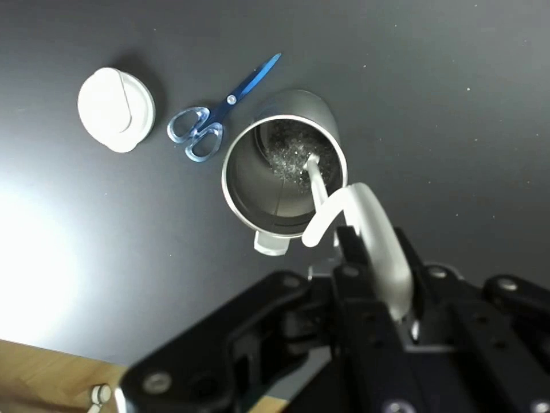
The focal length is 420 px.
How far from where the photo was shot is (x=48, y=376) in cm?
156.2

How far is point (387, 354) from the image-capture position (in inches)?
3.31

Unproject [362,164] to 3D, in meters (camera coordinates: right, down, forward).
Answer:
(0.108, -0.051, 0.510)

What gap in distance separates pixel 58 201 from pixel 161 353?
20.90 inches

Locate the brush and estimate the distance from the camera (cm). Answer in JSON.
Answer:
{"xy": [378, 241], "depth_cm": 14.3}

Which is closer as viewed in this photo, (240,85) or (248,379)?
(248,379)

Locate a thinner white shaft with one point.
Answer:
(317, 180)

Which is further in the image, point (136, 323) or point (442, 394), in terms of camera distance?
point (136, 323)

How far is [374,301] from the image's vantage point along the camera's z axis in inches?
4.12

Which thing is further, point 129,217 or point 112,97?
point 129,217

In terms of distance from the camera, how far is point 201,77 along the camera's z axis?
49.2cm

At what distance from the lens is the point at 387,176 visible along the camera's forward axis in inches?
20.16

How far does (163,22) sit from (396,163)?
0.313 metres

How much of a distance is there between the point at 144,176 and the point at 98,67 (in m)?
0.135

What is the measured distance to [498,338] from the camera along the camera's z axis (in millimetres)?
89

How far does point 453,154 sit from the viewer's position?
19.59 inches

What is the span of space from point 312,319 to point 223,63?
420 millimetres

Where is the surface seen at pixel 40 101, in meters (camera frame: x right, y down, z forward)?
(-0.279, -0.125, 0.516)

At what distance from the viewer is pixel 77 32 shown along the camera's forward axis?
487 millimetres
